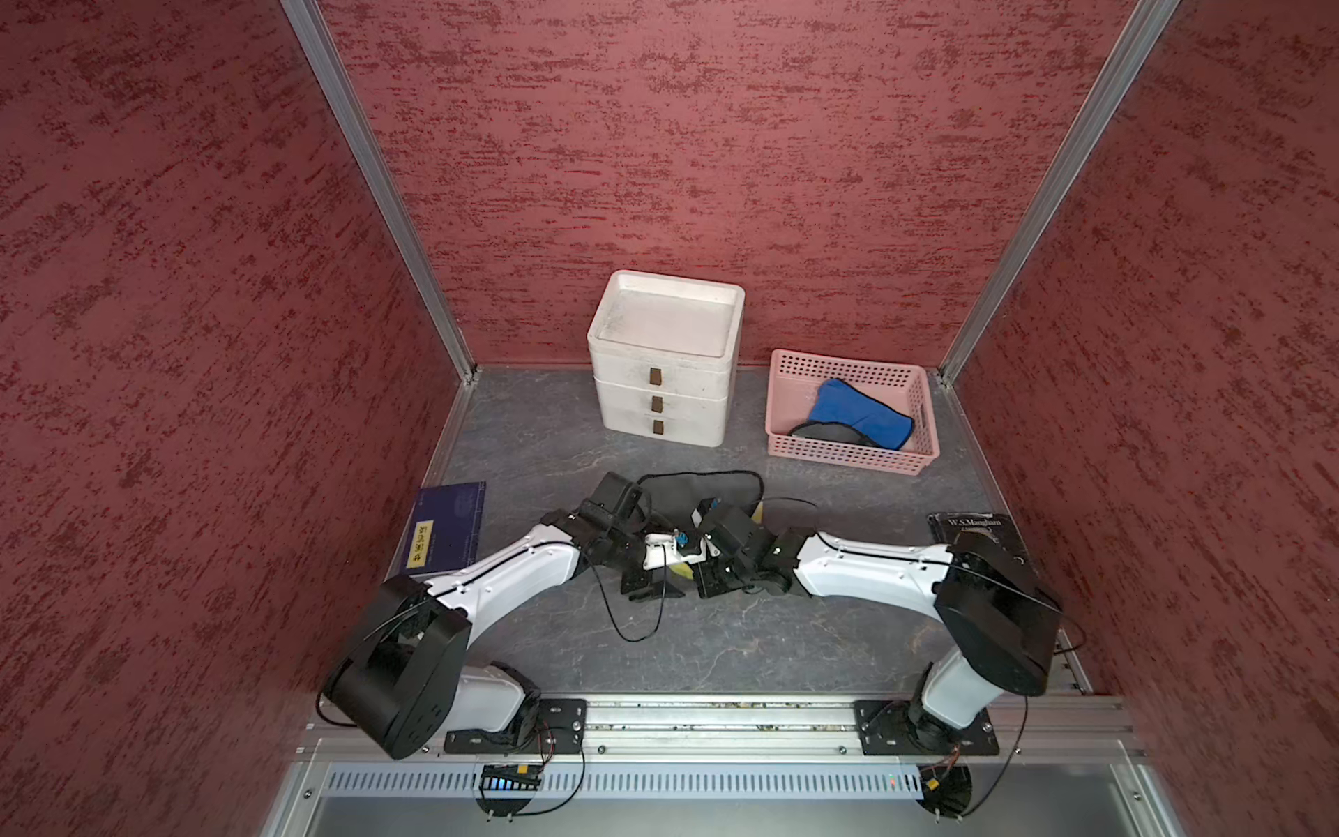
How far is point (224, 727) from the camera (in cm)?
61.6
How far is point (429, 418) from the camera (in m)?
1.108
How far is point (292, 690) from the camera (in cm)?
72.5
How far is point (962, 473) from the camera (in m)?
1.055
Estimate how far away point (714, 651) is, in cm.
82.8
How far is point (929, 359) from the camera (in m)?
1.253
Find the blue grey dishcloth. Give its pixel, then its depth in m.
(841, 411), 1.141 m
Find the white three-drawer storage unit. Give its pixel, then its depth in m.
(664, 347), 0.927 m
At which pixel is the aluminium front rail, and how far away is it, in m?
(620, 729), 0.767 m
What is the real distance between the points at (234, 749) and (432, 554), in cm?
34.9
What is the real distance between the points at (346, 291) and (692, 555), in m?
0.711
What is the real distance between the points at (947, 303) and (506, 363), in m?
1.049
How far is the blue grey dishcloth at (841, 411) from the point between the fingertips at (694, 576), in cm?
52.0
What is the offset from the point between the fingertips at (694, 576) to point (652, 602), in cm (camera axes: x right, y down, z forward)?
-7.3, 5.0, 1.3
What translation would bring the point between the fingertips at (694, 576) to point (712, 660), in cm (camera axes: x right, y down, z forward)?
2.9, 12.1, -4.7
